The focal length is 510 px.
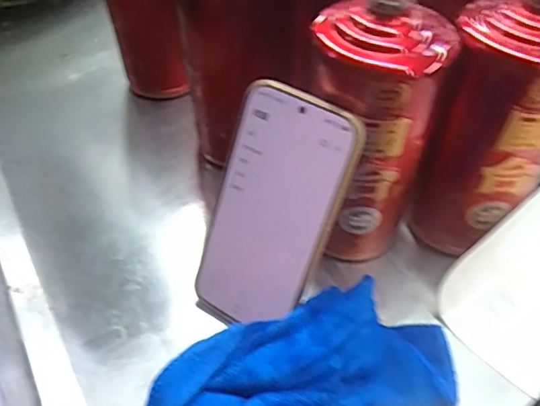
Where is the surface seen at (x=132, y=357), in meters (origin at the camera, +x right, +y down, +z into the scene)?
(-0.090, 0.101, 0.335)

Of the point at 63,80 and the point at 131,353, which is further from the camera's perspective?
the point at 63,80

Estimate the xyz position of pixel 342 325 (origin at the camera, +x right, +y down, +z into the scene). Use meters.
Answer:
(0.045, 0.076, 0.317)

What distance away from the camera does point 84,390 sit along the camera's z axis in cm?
31.7

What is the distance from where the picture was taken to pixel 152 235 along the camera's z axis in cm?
40.2

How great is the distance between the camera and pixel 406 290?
369 millimetres

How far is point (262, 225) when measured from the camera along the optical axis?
0.324m

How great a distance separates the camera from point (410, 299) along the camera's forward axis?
0.367 m

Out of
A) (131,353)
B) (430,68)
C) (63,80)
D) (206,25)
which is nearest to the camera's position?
(430,68)

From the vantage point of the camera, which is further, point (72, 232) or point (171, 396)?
point (72, 232)

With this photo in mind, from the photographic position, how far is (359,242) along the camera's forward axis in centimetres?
36.6

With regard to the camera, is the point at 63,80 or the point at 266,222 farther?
the point at 63,80

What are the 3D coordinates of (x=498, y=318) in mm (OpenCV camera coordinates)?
(159, 81, 358)

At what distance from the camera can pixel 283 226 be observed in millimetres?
318

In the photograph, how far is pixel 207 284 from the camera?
350 millimetres

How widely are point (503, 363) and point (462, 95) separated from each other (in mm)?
185

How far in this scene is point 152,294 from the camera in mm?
367

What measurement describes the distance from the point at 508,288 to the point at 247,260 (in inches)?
7.47

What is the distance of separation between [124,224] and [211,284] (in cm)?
10.6

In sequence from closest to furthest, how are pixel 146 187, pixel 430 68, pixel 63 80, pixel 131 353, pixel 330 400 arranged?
pixel 430 68 → pixel 330 400 → pixel 131 353 → pixel 146 187 → pixel 63 80

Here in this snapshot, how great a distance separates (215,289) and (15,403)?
13.6 centimetres

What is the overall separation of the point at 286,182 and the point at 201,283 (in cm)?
9.9

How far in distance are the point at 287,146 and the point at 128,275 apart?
165 millimetres
